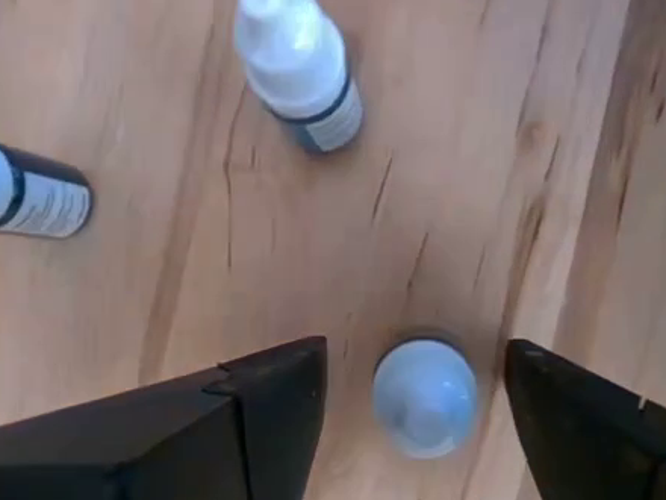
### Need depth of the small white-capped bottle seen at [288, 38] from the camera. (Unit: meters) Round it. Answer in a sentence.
The estimated depth of the small white-capped bottle seen at [288, 38] from the camera is 0.07 m.

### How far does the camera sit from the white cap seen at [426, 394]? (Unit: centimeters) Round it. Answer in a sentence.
The range from the camera to the white cap seen at [426, 394] is 9 cm.

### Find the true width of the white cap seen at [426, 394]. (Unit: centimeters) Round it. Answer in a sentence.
To fit around the white cap seen at [426, 394], the fingers should spread 2 cm.

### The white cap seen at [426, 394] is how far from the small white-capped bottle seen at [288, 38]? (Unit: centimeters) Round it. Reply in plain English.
Straight-line distance, the small white-capped bottle seen at [288, 38] to the white cap seen at [426, 394]: 6 cm.

